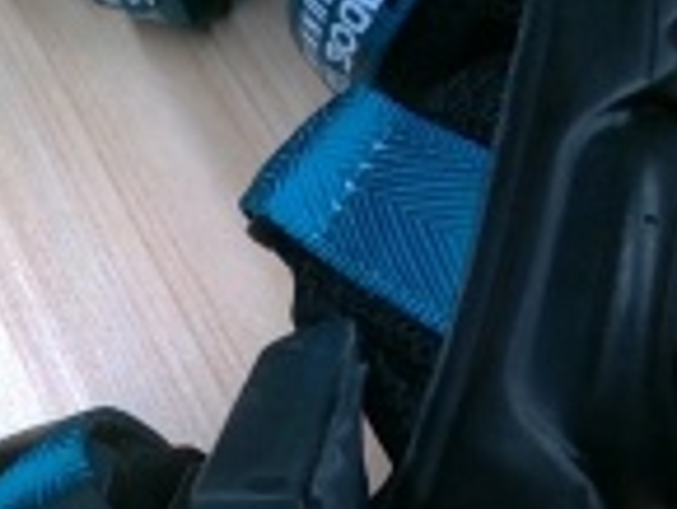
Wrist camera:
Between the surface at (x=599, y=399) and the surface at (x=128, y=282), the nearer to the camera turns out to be the surface at (x=599, y=399).
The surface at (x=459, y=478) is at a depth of 84 mm.
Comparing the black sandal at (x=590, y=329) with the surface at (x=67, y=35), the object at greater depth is the surface at (x=67, y=35).
